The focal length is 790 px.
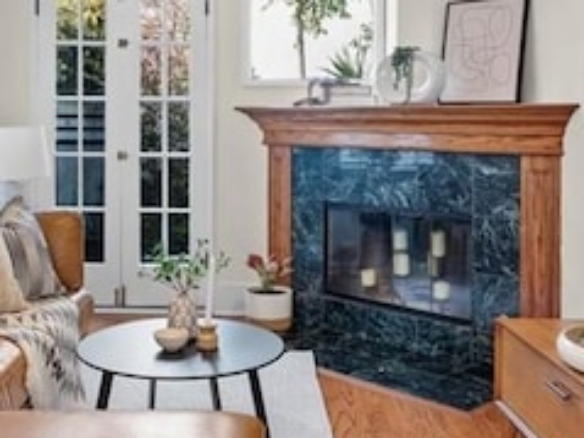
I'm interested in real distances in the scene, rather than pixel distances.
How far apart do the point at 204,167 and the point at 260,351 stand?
219cm

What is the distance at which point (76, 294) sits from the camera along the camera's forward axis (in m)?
3.59

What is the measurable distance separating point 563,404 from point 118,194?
3.15 meters

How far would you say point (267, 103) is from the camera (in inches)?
194

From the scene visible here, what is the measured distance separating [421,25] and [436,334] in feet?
5.43

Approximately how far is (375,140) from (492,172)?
0.65m

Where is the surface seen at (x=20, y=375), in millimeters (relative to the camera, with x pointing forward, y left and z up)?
(2720, 935, -528)

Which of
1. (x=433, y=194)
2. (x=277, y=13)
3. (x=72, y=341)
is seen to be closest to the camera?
(x=72, y=341)

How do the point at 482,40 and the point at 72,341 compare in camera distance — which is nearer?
the point at 72,341

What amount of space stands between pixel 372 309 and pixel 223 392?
3.30 feet

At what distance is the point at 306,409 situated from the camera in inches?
139

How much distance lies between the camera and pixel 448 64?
168 inches

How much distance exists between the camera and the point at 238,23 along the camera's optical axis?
4.82 m

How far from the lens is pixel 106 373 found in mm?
2739

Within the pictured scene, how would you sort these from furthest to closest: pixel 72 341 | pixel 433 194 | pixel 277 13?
pixel 277 13 → pixel 433 194 → pixel 72 341

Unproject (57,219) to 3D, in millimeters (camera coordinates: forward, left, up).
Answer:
(3700, 1119, 6)

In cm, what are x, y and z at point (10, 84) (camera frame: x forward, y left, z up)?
(479, 177, 85)

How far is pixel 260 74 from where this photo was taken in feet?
16.2

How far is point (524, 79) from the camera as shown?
404 cm

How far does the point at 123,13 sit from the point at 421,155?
2.12 metres

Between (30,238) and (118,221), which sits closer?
(30,238)

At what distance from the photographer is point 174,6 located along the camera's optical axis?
15.9 feet
